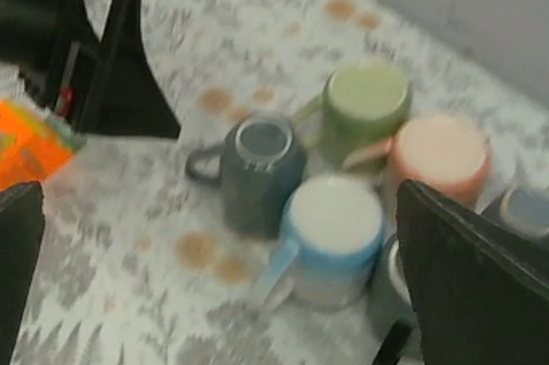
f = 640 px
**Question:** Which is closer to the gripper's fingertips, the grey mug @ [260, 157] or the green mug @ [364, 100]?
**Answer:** the grey mug

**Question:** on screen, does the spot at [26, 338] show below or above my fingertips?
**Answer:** below

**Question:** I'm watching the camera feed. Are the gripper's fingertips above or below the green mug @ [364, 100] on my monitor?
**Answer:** below

